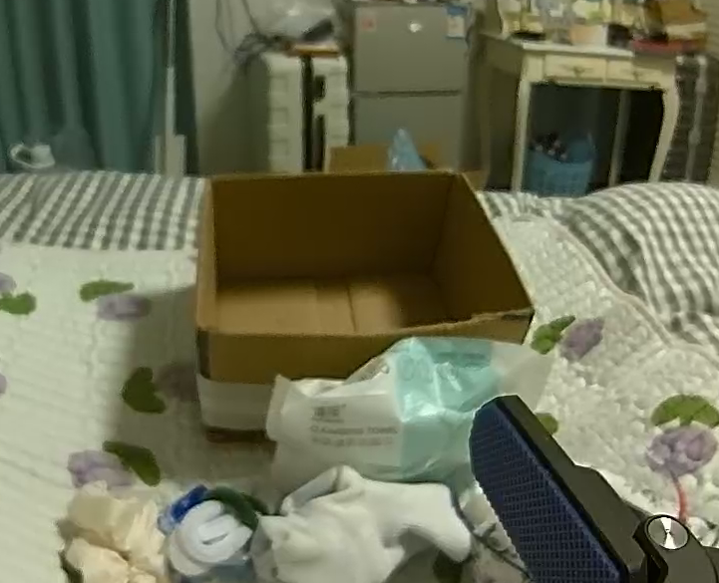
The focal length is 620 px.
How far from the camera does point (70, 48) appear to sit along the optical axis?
1.990m

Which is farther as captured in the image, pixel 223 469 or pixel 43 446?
pixel 223 469

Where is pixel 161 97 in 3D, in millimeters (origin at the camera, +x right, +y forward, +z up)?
(-722, 2118, 723)

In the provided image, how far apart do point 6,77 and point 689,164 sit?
277.1 centimetres

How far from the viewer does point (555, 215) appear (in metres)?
0.639

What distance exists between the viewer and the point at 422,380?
35.7cm

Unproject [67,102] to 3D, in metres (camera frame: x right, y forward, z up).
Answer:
(-1.092, 2.065, 0.718)

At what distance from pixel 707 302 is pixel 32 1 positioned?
2.311 meters

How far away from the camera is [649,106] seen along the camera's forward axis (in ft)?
7.388

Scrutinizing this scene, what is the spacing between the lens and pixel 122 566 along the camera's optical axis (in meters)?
0.273

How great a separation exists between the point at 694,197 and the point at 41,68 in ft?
7.326

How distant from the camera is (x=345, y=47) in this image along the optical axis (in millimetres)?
1865

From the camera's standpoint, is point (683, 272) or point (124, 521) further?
point (683, 272)

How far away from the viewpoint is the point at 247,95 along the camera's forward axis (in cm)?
219.3

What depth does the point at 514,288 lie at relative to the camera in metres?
0.423

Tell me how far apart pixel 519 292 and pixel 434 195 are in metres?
0.148

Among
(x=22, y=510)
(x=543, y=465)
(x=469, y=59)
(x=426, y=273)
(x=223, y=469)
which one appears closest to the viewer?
(x=543, y=465)

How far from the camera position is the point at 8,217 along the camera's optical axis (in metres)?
0.570

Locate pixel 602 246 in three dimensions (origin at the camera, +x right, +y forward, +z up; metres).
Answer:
(0.234, 0.553, 0.036)

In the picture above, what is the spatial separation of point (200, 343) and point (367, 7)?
171.0 cm

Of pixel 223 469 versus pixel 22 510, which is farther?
pixel 223 469

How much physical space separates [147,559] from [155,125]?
84.18 inches

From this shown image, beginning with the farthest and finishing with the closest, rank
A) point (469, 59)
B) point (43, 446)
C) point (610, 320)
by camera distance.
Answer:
point (469, 59) > point (610, 320) > point (43, 446)
